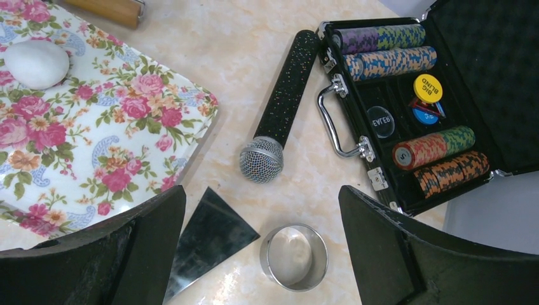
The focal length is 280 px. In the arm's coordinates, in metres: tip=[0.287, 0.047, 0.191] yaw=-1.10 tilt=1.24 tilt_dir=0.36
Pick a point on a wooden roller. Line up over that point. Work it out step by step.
Wooden roller: pixel (126, 17)
Going straight down, the gripper lands at: (216, 225)
Error right in the image ≈ -0.131 m
Error up in the image ≈ 0.242 m
Image right, in the arm's axes = (cos(yaw), sin(yaw)) = (cos(-1.10), sin(-1.10)) = (0.454, -0.891)
Image up, in the arm's axes = (-sin(yaw), cos(yaw)) = (0.891, 0.454)
Move = error right · image right + error up · image up = -0.131 · (0.454, -0.891) + 0.242 · (0.891, 0.454) = (0.156, 0.227) m
Target = tip + move = (0.287, 0.047) + (0.156, 0.227) = (0.443, 0.274) m
Distance to move = √(0.156² + 0.227²) = 0.275 m
Lined up already (within 0.02 m)? 0.275 ≥ 0.02, so no
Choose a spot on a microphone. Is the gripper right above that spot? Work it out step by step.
Microphone: pixel (260, 157)
Going straight down, the gripper lands at: (216, 225)
Error right in the image ≈ 0.036 m
Error up in the image ≈ 0.069 m
Image right, in the arm's axes = (cos(yaw), sin(yaw)) = (cos(-1.10), sin(-1.10)) = (0.454, -0.891)
Image up, in the arm's axes = (-sin(yaw), cos(yaw)) = (0.891, 0.454)
Move = error right · image right + error up · image up = 0.036 · (0.454, -0.891) + 0.069 · (0.891, 0.454) = (0.078, -0.001) m
Target = tip + move = (0.287, 0.047) + (0.078, -0.001) = (0.365, 0.046) m
Distance to move = √(0.078² + (-0.001)²) = 0.078 m
Lined up (within 0.02 m)? 0.078 ≥ 0.02, so no
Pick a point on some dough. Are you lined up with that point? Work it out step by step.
Dough: pixel (36, 60)
Going straight down, the gripper lands at: (216, 225)
Error right in the image ≈ -0.197 m
Error up in the image ≈ 0.154 m
Image right, in the arm's axes = (cos(yaw), sin(yaw)) = (cos(-1.10), sin(-1.10)) = (0.454, -0.891)
Image up, in the arm's axes = (-sin(yaw), cos(yaw)) = (0.891, 0.454)
Move = error right · image right + error up · image up = -0.197 · (0.454, -0.891) + 0.154 · (0.891, 0.454) = (0.048, 0.245) m
Target = tip + move = (0.287, 0.047) + (0.048, 0.245) = (0.335, 0.292) m
Distance to move = √(0.048² + 0.245²) = 0.250 m
Lined up (within 0.02 m)? 0.250 ≥ 0.02, so no
